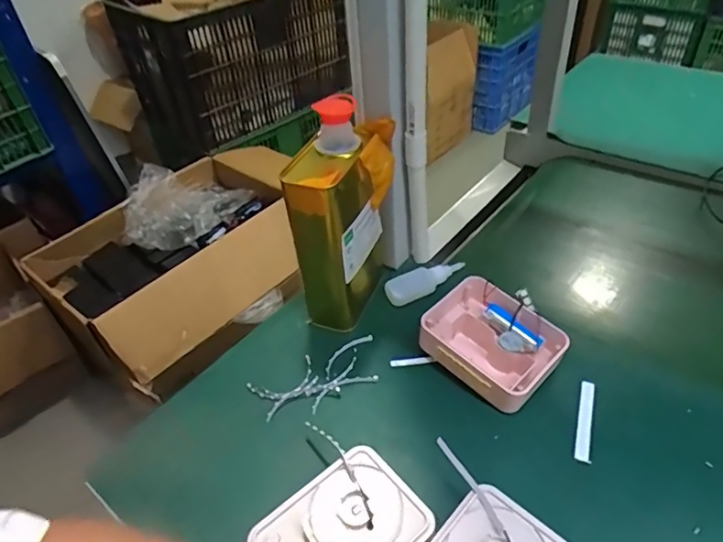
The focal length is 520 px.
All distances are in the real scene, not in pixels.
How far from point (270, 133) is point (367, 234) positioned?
129.4cm

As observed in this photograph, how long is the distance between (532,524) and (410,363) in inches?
8.03

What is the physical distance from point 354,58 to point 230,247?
2.899ft

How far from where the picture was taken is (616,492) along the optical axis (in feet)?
1.47

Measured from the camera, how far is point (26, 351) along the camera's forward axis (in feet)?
4.41

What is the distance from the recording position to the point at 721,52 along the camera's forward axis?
7.163 feet

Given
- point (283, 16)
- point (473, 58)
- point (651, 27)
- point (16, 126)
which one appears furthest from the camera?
point (651, 27)

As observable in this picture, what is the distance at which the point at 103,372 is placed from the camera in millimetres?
1485

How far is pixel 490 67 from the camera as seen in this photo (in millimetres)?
2159

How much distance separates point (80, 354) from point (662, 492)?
1424 millimetres

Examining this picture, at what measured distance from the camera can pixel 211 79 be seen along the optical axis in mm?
1497

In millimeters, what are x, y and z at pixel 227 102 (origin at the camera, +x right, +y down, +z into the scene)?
(-410, -519, 1593)

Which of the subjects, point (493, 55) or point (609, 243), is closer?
point (609, 243)

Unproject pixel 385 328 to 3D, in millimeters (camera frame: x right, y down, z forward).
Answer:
(29, 68, 621)

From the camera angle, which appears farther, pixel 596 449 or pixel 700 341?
pixel 700 341

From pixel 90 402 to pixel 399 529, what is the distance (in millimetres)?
1387

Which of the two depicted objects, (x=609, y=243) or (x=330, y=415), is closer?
(x=330, y=415)

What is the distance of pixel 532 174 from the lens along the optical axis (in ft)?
2.98

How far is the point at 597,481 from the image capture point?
0.46m

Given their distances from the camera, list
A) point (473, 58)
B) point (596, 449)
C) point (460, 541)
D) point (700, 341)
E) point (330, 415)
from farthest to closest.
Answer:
1. point (473, 58)
2. point (700, 341)
3. point (330, 415)
4. point (596, 449)
5. point (460, 541)

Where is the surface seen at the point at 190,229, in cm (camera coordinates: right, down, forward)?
(-45.4, -11.1, 137.8)

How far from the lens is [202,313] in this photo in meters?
1.33

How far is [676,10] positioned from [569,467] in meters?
2.48
